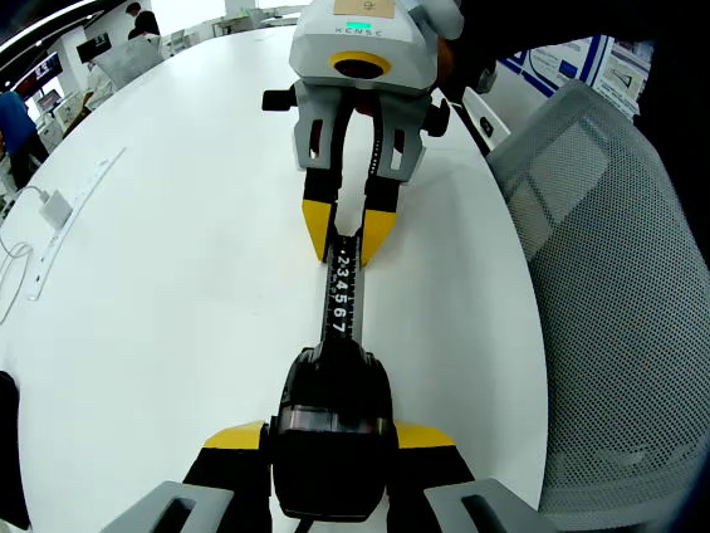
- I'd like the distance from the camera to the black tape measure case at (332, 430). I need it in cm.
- I'd estimate 7.2 cm.
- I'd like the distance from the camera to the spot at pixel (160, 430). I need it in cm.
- I'd estimate 12.6 cm.
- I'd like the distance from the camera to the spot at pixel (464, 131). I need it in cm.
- I'd estimate 35.8 cm.
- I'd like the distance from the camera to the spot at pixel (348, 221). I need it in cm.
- I'd estimate 23.2 cm.
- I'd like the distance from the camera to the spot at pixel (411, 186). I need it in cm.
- I'd estimate 26.5 cm.
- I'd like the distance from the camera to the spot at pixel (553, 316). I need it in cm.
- I'd estimate 21.4 cm.
